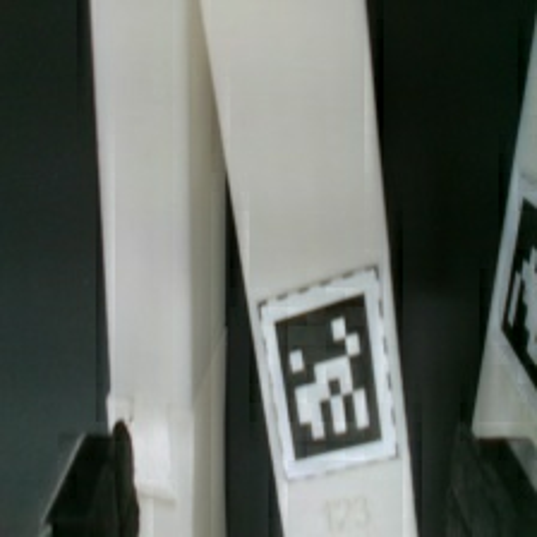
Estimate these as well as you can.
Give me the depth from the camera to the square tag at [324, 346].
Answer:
Approx. 8.2 cm.
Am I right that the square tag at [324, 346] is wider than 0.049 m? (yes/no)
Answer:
No.
